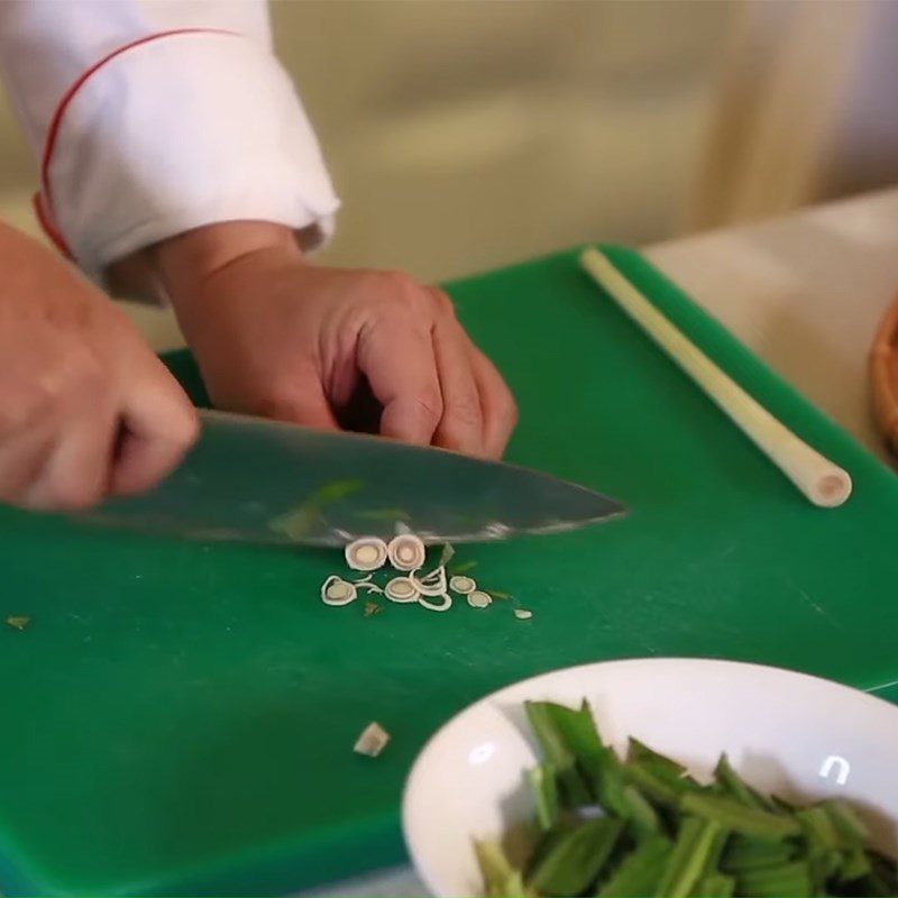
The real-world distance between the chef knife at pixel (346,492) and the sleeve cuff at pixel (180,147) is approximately 18.1 cm.
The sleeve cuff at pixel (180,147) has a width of 11.5 cm.
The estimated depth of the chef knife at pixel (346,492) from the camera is 79.2 cm.
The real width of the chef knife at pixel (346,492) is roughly 4.1 cm.
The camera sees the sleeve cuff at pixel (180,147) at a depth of 87.4 cm.
